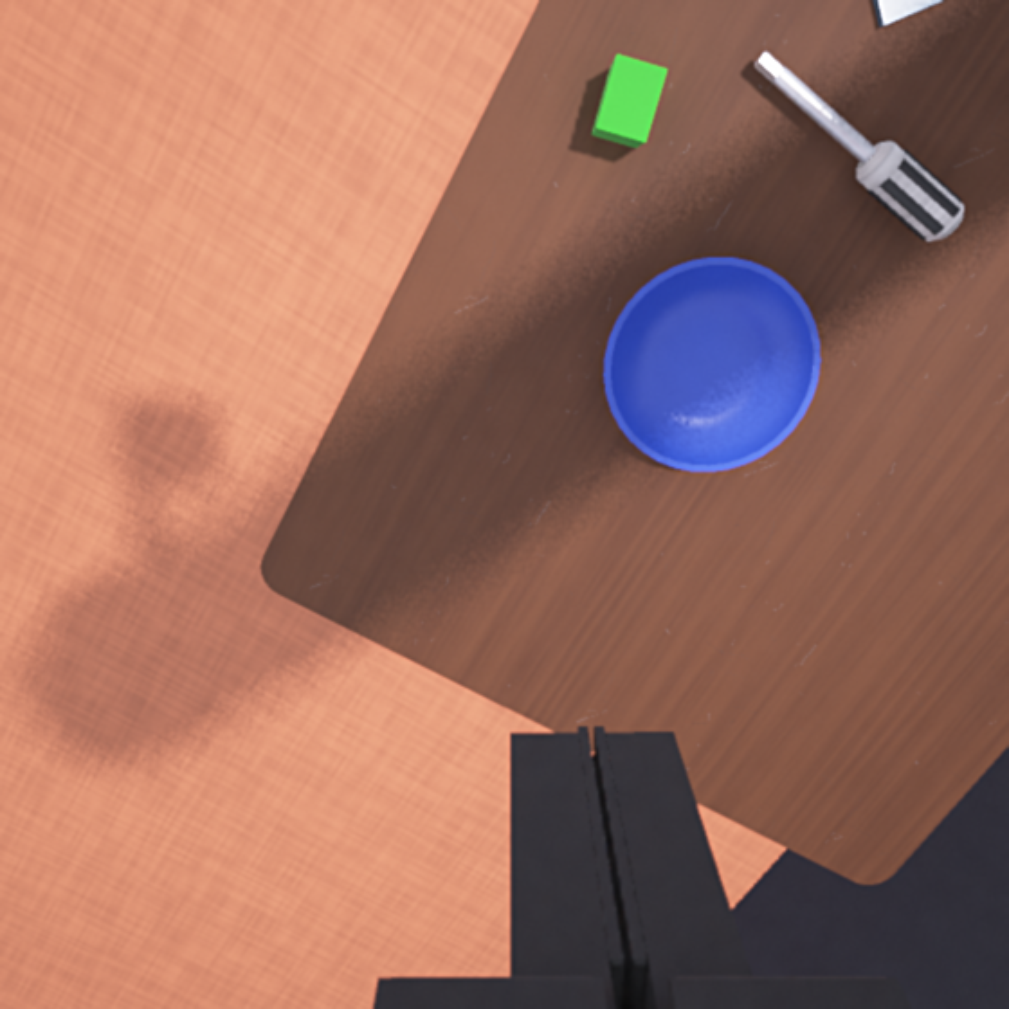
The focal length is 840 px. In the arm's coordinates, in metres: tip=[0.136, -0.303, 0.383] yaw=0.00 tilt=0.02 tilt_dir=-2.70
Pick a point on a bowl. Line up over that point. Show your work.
Bowl: pixel (712, 364)
Spot straight below the gripper: (546, 377)
Error right in the image ≈ 0.077 m
Error up in the image ≈ 0.006 m
Image right, in the arm's axes = (cos(yaw), sin(yaw)) = (cos(0.00), sin(0.00)) = (1.000, 0.000)
Image up, in the arm's axes = (-sin(yaw), cos(yaw)) = (0.000, 1.000)
Move = error right × image right + error up × image up = 0.077 × (1.000, 0.000) + 0.006 × (0.000, 1.000) = (0.077, 0.006) m
Goal = tip + move = (0.136, -0.303) + (0.077, 0.006) = (0.213, -0.297) m
Length of the move = √(0.077² + 0.006²) = 0.077 m
Lined up before the move (within 0.02 m)? 0.077 ≥ 0.02, so no
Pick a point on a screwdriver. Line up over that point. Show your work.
Screwdriver: pixel (878, 163)
Spot straight below the gripper: (546, 377)
Error right in the image ≈ 0.136 m
Error up in the image ≈ 0.092 m
Image right, in the arm's axes = (cos(yaw), sin(yaw)) = (cos(0.00), sin(0.00)) = (1.000, 0.000)
Image up, in the arm's axes = (-sin(yaw), cos(yaw)) = (0.000, 1.000)
Move = error right × image right + error up × image up = 0.136 × (1.000, 0.000) + 0.092 × (0.000, 1.000) = (0.136, 0.092) m
Goal = tip + move = (0.136, -0.303) + (0.136, 0.092) = (0.272, -0.211) m
Length of the move = √(0.136² + 0.092²) = 0.164 m
Lined up before the move (within 0.02 m)? 0.164 ≥ 0.02, so no
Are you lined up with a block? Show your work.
Block: pixel (629, 101)
Spot straight below the gripper: (546, 377)
Error right in the image ≈ 0.032 m
Error up in the image ≈ 0.115 m
Image right, in the arm's axes = (cos(yaw), sin(yaw)) = (cos(0.00), sin(0.00)) = (1.000, 0.000)
Image up, in the arm's axes = (-sin(yaw), cos(yaw)) = (0.000, 1.000)
Move = error right × image right + error up × image up = 0.032 × (1.000, 0.000) + 0.115 × (0.000, 1.000) = (0.032, 0.115) m
Goal = tip + move = (0.136, -0.303) + (0.032, 0.115) = (0.168, -0.188) m
Length of the move = √(0.032² + 0.115²) = 0.119 m
Lined up (within 0.02 m)? 0.119 ≥ 0.02, so no
